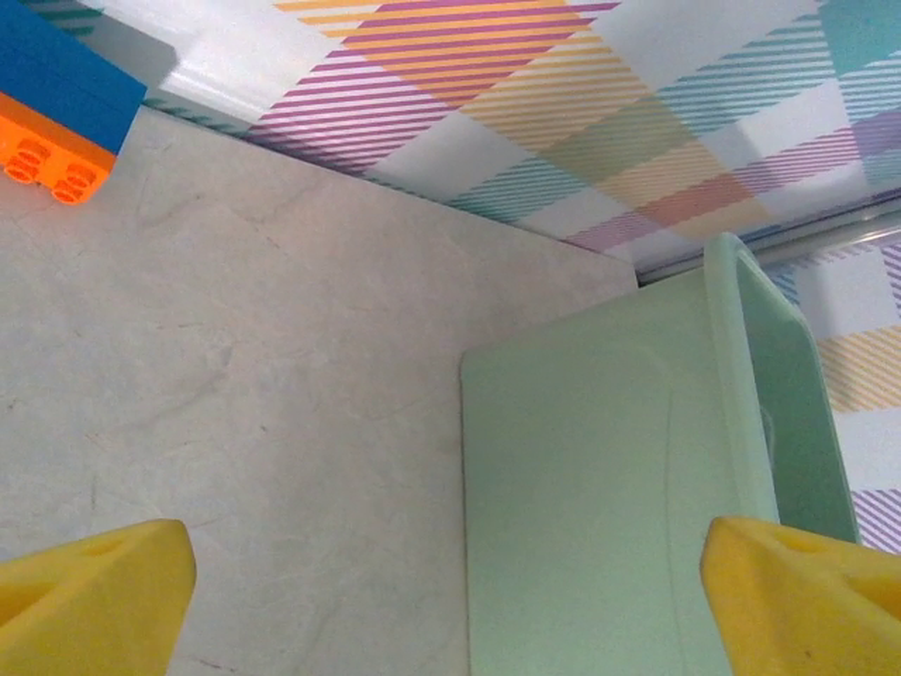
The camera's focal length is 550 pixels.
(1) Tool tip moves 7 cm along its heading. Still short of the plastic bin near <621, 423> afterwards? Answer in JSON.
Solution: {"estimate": true}
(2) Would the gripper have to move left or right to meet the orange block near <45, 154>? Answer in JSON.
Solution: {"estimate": "left"}
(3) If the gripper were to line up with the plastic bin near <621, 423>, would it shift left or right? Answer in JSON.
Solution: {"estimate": "right"}
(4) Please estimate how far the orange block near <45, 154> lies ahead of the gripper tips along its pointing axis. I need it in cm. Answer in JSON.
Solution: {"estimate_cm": 14.7}
